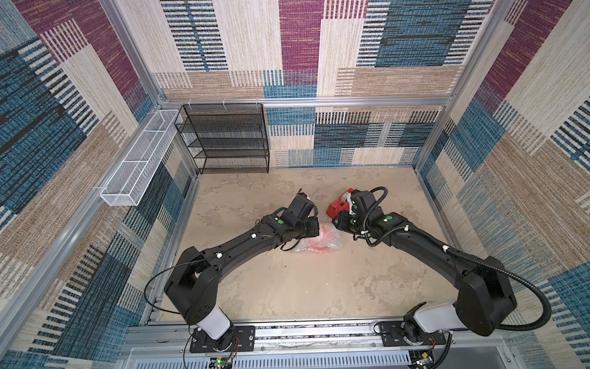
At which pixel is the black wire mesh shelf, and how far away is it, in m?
(224, 138), 1.118 m
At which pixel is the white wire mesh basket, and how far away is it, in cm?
(129, 183), 72.1 cm
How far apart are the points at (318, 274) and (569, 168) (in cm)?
75.4
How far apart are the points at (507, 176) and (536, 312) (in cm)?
39.9
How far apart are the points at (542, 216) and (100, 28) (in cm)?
135.5
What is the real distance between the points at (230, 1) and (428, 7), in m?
0.610
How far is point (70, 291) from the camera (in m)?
0.581
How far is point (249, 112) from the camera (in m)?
1.013
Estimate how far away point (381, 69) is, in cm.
87.8
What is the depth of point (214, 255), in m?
0.477
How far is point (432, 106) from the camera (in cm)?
101.0
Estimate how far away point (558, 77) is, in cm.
57.9
